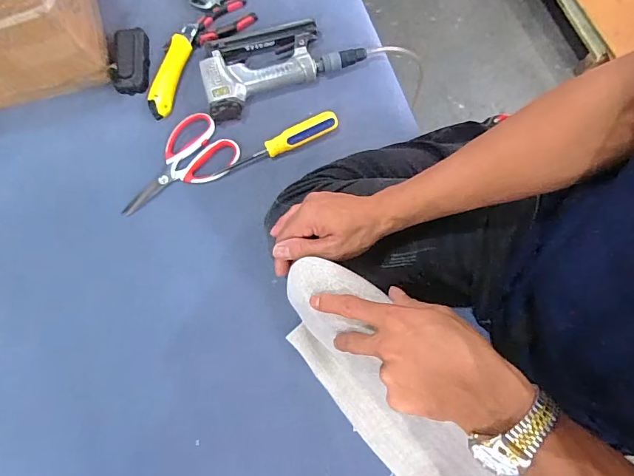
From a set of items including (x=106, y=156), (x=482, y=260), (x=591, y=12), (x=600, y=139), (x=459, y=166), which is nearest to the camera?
(x=600, y=139)

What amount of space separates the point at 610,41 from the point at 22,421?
1.933m

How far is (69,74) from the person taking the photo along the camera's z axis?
615 mm

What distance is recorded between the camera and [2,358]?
58.6cm

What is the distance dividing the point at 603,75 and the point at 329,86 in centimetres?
40.0

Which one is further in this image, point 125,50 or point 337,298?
point 125,50

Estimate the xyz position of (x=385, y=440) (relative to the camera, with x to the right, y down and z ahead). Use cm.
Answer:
(8.7, 25.8, 52.5)

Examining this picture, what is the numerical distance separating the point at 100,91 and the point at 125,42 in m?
0.087

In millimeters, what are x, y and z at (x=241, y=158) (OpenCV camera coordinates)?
(-112, -119, 617)

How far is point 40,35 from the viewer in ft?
1.766

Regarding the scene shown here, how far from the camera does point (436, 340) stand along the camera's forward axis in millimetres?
313

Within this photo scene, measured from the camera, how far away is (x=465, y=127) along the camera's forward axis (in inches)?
23.93

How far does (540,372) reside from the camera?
1.360 ft

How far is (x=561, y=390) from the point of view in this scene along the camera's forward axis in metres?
0.380

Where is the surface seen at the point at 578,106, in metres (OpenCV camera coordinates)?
(0.211, -0.106, 0.333)

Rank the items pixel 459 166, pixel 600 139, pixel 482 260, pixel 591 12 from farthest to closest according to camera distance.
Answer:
pixel 591 12 > pixel 482 260 > pixel 459 166 > pixel 600 139

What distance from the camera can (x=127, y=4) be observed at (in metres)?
0.695

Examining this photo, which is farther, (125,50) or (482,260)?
(125,50)

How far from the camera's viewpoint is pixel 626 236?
284 millimetres

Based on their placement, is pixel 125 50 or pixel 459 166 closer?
pixel 459 166

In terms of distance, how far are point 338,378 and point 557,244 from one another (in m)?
0.306

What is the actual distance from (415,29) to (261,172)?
1283 mm

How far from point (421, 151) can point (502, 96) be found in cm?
116.2
